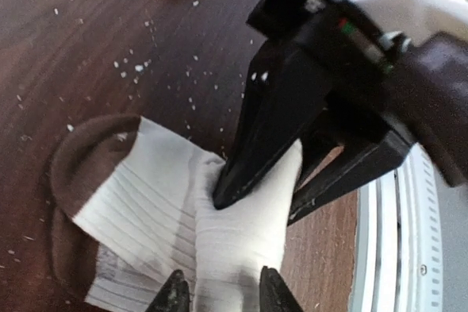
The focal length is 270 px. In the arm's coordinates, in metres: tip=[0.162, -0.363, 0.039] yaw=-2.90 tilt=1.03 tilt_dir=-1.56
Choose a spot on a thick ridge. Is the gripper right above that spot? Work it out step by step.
Thick ridge: at (238, 263)
Spot straight below the gripper: (222, 279)
Error right in the picture ≈ 0.006 m
Error up in the picture ≈ 0.007 m
Picture right, in the arm's axes = (cos(yaw), sin(yaw)) = (cos(-2.90), sin(-2.90)) = (-0.971, -0.239)
Picture up, in the arm's axes = (-sin(yaw), cos(yaw)) = (0.239, -0.971)
Move = error right × picture right + error up × picture up = 0.006 × (-0.971, -0.239) + 0.007 × (0.239, -0.971) = (-0.004, -0.008) m
Goal = tip + move = (0.162, -0.363) + (-0.004, -0.008) = (0.158, -0.371) m
Length of the move = √((-0.004)² + (-0.008)²) = 0.009 m
Lined up (within 0.02 m)? 0.009 < 0.02, so yes
